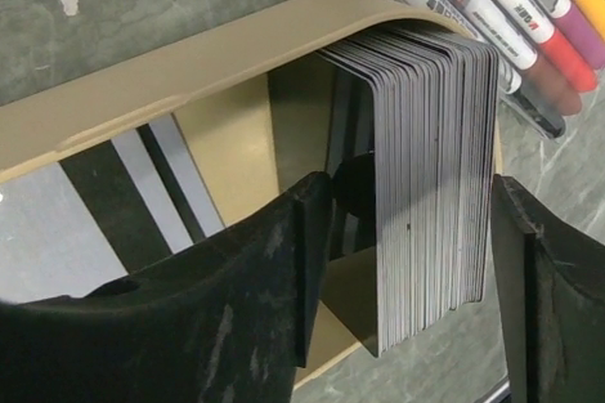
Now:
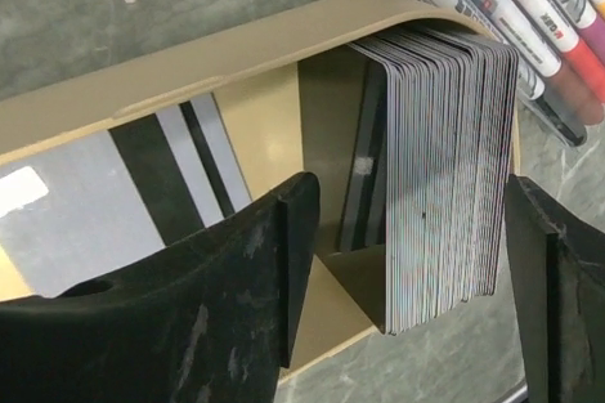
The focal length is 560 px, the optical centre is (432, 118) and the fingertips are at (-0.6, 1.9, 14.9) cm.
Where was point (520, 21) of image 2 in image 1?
[494, 14]
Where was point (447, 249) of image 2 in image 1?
[434, 255]
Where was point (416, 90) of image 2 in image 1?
[395, 97]
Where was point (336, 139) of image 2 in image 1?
[308, 152]
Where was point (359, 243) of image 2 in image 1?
[337, 252]
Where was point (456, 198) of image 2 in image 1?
[441, 202]
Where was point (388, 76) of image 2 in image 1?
[363, 84]
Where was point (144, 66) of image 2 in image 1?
[95, 84]
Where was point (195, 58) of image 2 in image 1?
[152, 73]
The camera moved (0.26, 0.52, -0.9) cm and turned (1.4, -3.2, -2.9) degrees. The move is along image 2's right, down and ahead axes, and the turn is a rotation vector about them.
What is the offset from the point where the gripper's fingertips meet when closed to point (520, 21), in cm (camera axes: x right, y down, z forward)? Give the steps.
Match in image 1: (494, 14)
Lens distortion: small, but the point shifts too little to triangulate reliably
Depth by eye: about 21.1 cm
Right of the camera = (x - centre x) * depth / focal length = (520 - 432) * 21.1 / 560 = 3.3 cm
Down from the camera = (y - centre y) * depth / focal length = (21 - 118) * 21.1 / 560 = -3.7 cm
From the fingertips = (right, down, depth) - fingertips = (3.3, -3.7, 21.1) - (-0.6, 1.9, 14.9) = (3.9, -5.6, 6.2) cm
Between the fingers? no
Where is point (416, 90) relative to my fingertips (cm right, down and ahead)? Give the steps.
Match in image 1: (395, 97)
Lens distortion: small
Without the rotation = (395, 97) rotated by (-1.4, 3.2, 2.9) degrees = (427, 110)
Parallax in y = 110 - 90 = 20 px
Pixels from centre = 110 - 118 = -8 px
Depth = (focal length * move down - pixels from centre * move ahead) / parallax = (560 * 0.52 - (-8) * (-0.9)) / 20 = (291.2 - 7.2) / 20 = 284 / 20 = 14.2 cm
Right of the camera = (x - centre x) * depth / focal length = (416 - 432) * 14.2 / 560 = -0.4 cm
Down from the camera = (y - centre y) * depth / focal length = (90 - 118) * 14.2 / 560 = -0.7 cm
From the fingertips = (right, down, depth) - fingertips = (-0.4, -0.7, 14.2) - (-0.6, 1.9, 14.9) = (0.2, -2.6, -0.7) cm
Between the fingers? no
